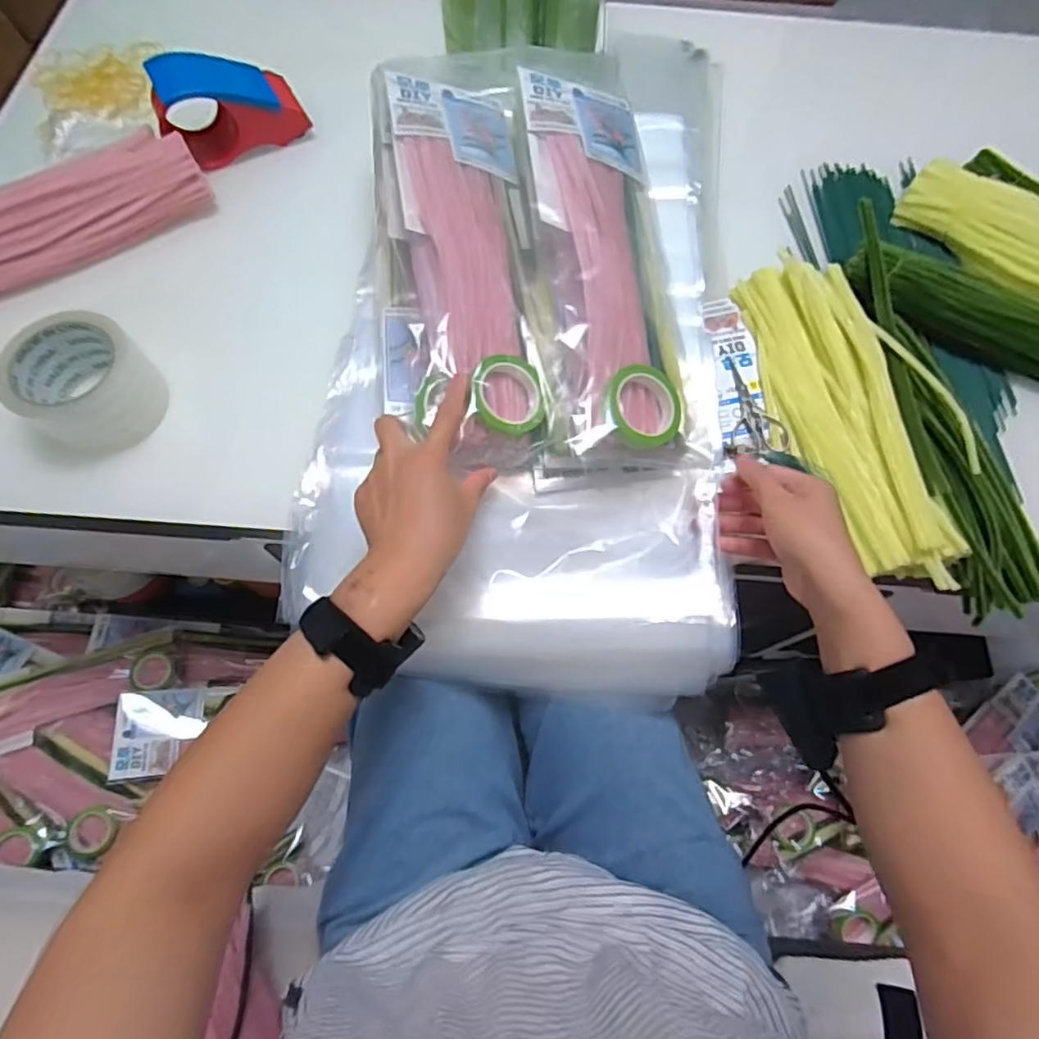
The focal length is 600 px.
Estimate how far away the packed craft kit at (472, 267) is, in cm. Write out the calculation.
Edge pixels: (452, 85), (465, 456)
Actual span ≈ 30.7 cm
Span in the image = √((465 − 452)² + (456 − 85)²) = 371 px
Depth = focal length × actual span ÷ span in the image = 600 × 30.7 ÷ 371 = 49.6 cm
